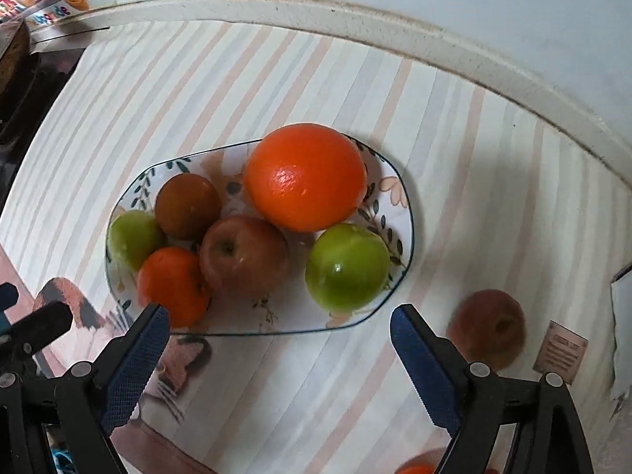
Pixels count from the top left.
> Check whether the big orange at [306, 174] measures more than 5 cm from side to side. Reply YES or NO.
YES
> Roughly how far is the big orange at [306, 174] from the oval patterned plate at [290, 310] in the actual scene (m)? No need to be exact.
Looks like 0.11 m.
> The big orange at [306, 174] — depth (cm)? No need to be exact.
Around 18 cm.
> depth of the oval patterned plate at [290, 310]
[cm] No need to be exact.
Its depth is about 22 cm.
